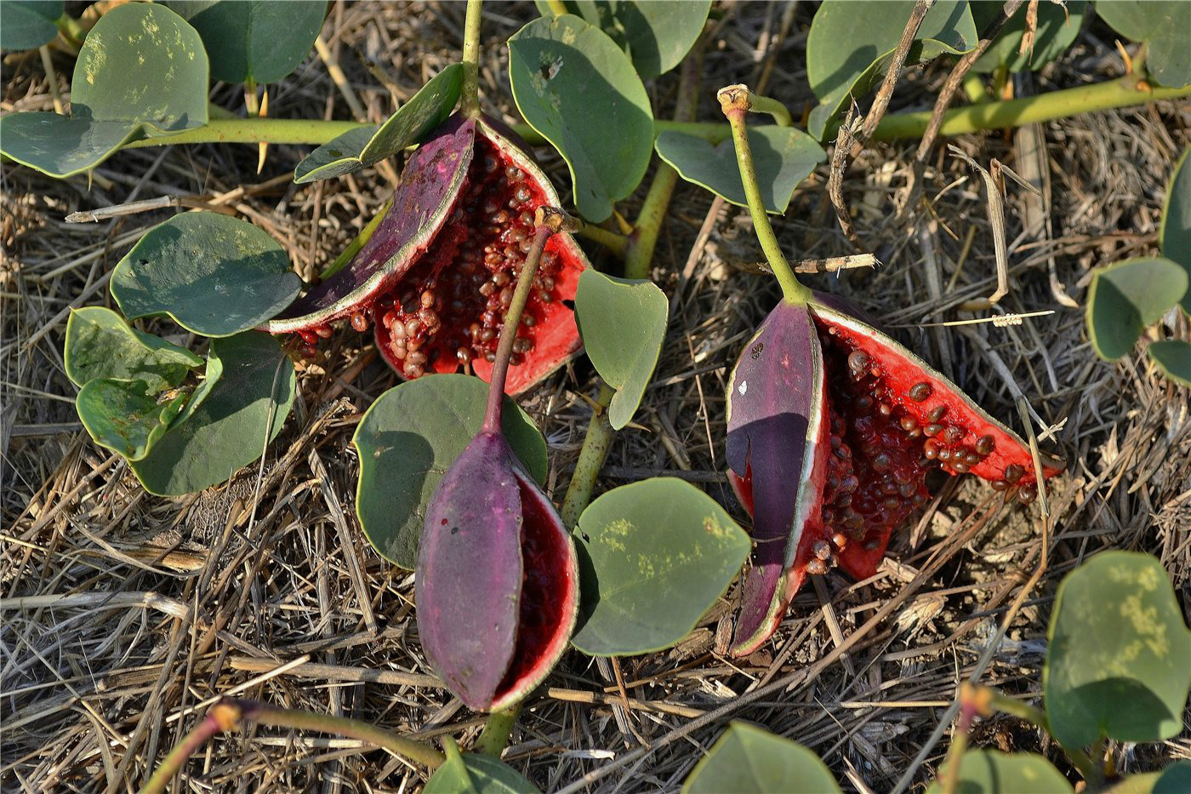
[request] How long is the purple fruit skin at x=772, y=445 at its longest point?
[reply] roughly 4.7 cm
[request] What's your best estimate of how long the fruit stalk at x=517, y=311 is?
[reply] roughly 3.3 cm
[request] Estimate the camera's range to the purple fruit skin at x=772, y=445.
[reply] roughly 19.6 cm
